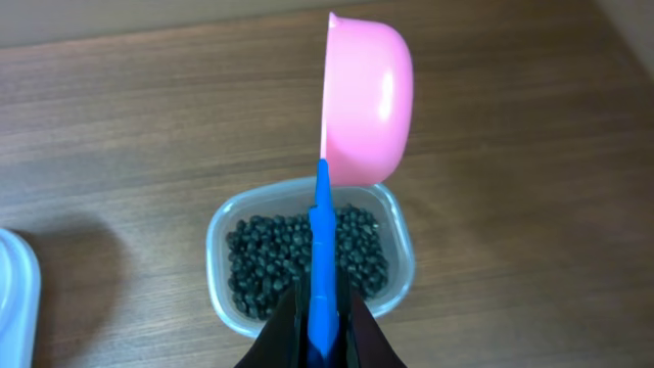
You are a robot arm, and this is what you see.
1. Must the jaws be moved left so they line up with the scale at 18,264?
yes
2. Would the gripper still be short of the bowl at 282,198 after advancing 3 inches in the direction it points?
yes
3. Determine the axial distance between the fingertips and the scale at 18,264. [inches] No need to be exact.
The scale at 18,264 is 7 inches ahead.
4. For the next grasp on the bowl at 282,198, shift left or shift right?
Left for the bowl at 282,198.
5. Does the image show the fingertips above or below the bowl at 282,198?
In the image, the fingertips are below the bowl at 282,198.
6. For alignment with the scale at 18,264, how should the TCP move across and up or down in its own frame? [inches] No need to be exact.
It's 11 inches left and 5 inches down in the gripper's frame.
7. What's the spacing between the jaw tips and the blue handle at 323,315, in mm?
23 millimetres in a straight line.
